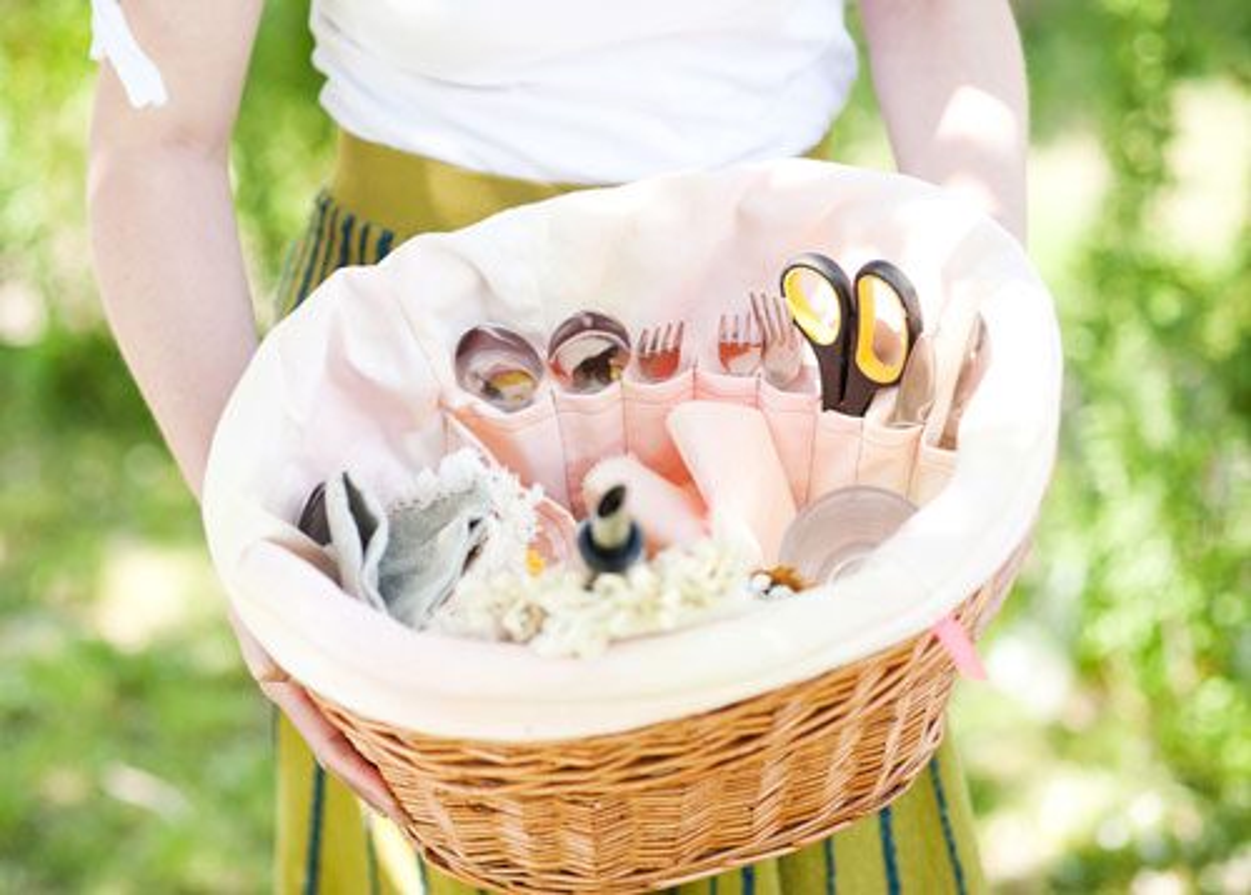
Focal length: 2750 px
**Question:** Would you say the pink napkin at x=736, y=471 is wider than 0.03 m? Answer in JSON.
**Answer:** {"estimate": true}

**Question:** Let me know the length of the white fabric liner at x=631, y=273. [m] Answer in JSON.
**Answer:** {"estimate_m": 0.50}

**Question:** how far the knife at x=967, y=381 from the white fabric liner at x=631, y=273
[m] Answer in JSON.
**Answer:** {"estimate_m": 0.22}

